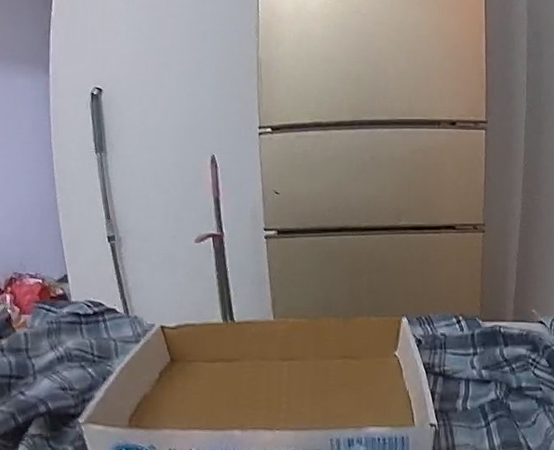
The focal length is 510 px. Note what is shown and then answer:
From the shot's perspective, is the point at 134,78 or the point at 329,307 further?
the point at 134,78

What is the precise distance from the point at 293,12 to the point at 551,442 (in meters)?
1.088

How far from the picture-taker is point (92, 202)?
187.9 cm

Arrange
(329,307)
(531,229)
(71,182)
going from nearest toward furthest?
(329,307) < (531,229) < (71,182)

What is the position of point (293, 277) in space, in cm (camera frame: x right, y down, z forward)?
(4.1, 12.8, 125.1)

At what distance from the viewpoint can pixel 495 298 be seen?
169.3cm

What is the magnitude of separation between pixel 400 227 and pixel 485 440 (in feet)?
2.933

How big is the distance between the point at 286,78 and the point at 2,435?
3.243 feet

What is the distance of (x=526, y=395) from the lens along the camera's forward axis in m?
0.362

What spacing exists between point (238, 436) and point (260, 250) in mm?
1504

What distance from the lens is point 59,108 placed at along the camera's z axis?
1838mm

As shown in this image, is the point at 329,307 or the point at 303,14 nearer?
the point at 303,14

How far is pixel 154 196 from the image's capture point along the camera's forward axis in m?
1.831

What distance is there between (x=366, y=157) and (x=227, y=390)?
837 millimetres

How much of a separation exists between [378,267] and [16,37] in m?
3.322

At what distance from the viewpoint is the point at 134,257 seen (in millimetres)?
1889

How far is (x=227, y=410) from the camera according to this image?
0.395 m

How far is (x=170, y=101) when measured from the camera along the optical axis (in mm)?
1761

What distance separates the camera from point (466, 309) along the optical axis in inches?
46.48

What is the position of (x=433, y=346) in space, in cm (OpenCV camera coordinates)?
(15.3, 11.8, 47.0)

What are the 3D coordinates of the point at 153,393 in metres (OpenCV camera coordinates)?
(-0.116, 0.144, 0.433)

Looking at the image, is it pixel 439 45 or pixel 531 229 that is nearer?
pixel 439 45

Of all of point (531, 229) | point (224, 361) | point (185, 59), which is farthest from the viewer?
point (185, 59)
